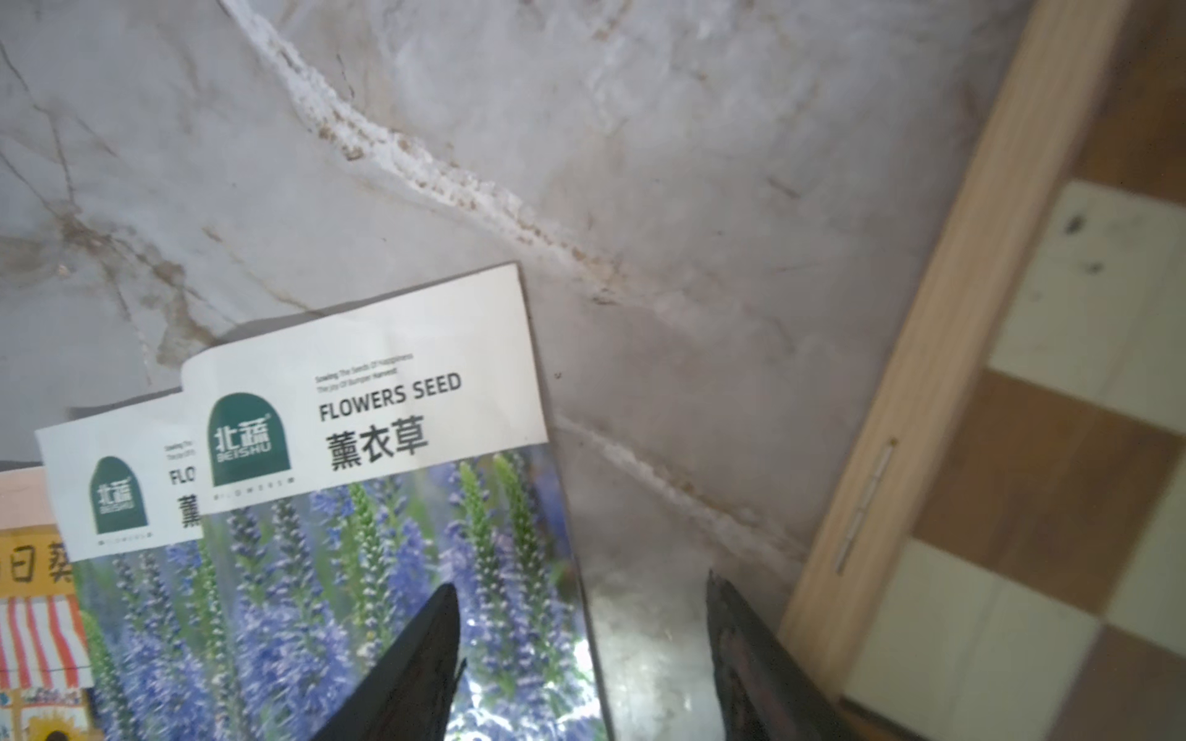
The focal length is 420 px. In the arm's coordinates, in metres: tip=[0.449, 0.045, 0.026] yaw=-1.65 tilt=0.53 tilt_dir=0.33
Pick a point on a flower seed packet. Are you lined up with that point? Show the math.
Flower seed packet: at (380, 474)
Where the gripper would land: (594, 588)
Gap right in the picture ≈ -0.060 m
Gap up in the picture ≈ 0.023 m
Picture right, in the arm's axes = (cos(yaw), sin(yaw)) = (cos(-1.65), sin(-1.65)) = (-0.079, -0.997)
Picture up, in the arm's axes = (-sin(yaw), cos(yaw)) = (0.997, -0.079)
Move = gap right × picture right + gap up × picture up = -0.060 × (-0.079, -0.997) + 0.023 × (0.997, -0.079) = (0.028, 0.058) m
Goal = tip + move = (0.449, 0.045) + (0.028, 0.058) = (0.477, 0.103) m
Distance to move = √(0.028² + 0.058²) = 0.064 m
Lined up (within 0.02 m)? 0.064 ≥ 0.02, so no
